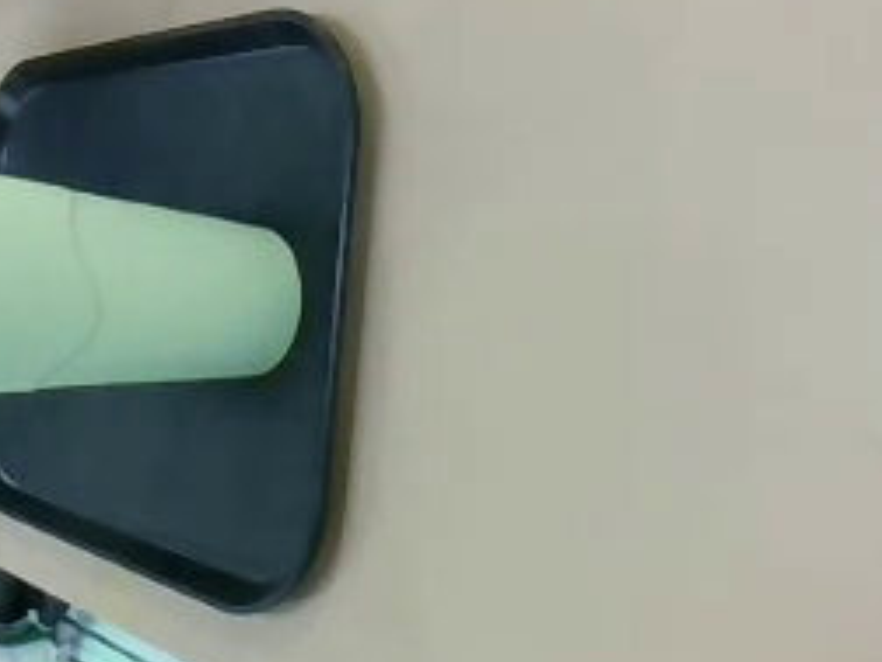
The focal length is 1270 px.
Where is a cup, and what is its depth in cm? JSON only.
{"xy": [22, 285], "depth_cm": 44.2}
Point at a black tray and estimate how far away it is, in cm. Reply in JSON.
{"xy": [194, 485], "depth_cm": 59.9}
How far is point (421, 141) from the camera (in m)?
0.482
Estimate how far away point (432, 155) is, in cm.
47.8
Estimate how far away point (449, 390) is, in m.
0.471
